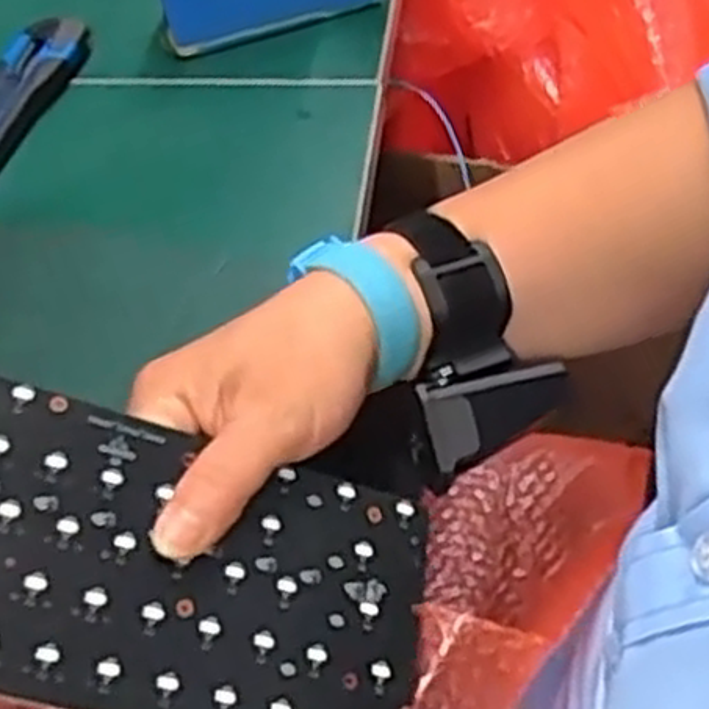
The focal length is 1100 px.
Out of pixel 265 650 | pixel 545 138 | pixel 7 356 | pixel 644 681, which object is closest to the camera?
pixel 644 681

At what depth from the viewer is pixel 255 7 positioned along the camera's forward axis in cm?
61.0

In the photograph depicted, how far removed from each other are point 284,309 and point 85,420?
3.33 inches

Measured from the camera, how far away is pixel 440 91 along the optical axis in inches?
36.42

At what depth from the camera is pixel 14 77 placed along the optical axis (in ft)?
1.996

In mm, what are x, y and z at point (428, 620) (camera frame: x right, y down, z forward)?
(26, 92, 403)

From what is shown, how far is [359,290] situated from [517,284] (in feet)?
0.219

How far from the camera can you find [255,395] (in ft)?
1.253

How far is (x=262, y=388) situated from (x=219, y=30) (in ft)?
1.014

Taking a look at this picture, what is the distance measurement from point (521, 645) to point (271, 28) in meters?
0.380

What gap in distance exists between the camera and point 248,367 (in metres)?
0.386

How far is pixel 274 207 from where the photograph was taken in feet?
1.821

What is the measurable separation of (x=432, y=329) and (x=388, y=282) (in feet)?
0.088

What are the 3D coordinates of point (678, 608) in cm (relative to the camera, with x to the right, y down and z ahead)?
(7.8, 6.0, 27.5)

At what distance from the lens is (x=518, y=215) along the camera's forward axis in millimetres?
445

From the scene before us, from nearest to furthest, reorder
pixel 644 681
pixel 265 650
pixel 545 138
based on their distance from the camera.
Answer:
pixel 644 681, pixel 265 650, pixel 545 138

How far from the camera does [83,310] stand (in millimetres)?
530

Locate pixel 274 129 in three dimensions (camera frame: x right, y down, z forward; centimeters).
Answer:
(-4.3, -12.0, 57.2)

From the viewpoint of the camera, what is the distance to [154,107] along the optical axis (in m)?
0.586

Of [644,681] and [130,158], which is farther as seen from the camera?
[130,158]

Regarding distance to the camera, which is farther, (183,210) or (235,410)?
(183,210)

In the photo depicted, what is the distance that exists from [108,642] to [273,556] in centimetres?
6.2

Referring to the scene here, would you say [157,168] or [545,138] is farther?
[545,138]
